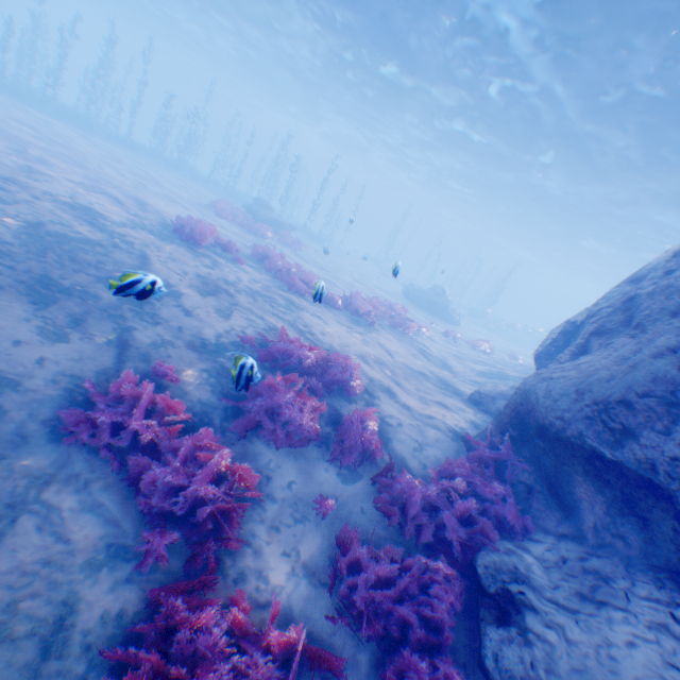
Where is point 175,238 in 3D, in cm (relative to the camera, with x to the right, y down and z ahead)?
(-542, -335, 1123)

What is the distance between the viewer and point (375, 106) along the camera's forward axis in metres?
29.6

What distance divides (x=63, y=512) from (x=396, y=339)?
11.2 m

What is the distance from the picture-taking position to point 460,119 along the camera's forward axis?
23.8 meters

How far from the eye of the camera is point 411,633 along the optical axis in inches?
154

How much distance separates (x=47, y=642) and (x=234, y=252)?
39.1ft

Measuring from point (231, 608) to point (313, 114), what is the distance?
49.6 m

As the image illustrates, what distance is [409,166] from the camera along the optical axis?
140 ft

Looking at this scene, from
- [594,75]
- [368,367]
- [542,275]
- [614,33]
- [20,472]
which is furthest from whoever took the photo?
[542,275]

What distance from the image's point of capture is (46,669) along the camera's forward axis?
2908 millimetres

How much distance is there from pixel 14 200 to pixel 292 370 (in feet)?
24.6

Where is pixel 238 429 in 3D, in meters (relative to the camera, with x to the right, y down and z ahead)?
(-1.69, 1.49, 5.65)

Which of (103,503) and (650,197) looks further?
(650,197)

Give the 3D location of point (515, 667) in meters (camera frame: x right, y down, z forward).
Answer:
(2.00, 3.72, 3.86)

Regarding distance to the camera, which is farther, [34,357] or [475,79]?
[475,79]

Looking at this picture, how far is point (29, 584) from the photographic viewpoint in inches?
129

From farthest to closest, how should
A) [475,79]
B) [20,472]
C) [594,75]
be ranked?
[475,79] > [594,75] > [20,472]

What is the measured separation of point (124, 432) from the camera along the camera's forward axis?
4.61 m

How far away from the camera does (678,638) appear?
394cm

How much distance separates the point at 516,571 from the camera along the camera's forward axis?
4.64 meters

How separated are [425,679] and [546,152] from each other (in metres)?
27.3

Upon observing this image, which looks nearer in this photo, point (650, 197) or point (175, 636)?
point (175, 636)

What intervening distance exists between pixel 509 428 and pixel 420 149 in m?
35.2
